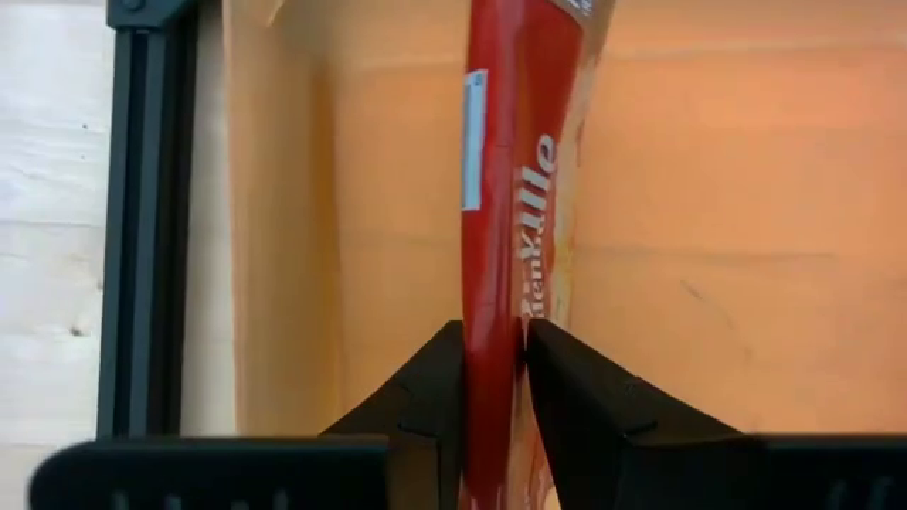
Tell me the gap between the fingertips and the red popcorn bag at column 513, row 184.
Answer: Distance from the claw tips to the red popcorn bag at column 513, row 184 is estimated at 41 millimeters.
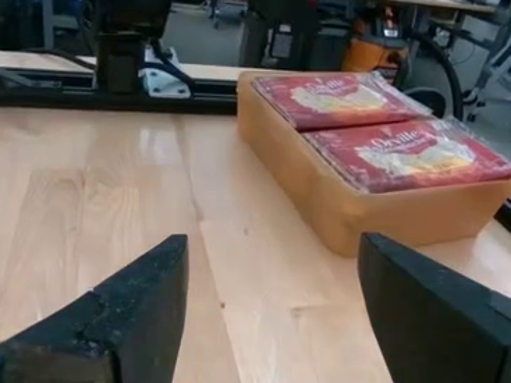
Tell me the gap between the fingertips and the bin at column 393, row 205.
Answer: Distance from the claw tips to the bin at column 393, row 205 is estimated at 255 millimeters.
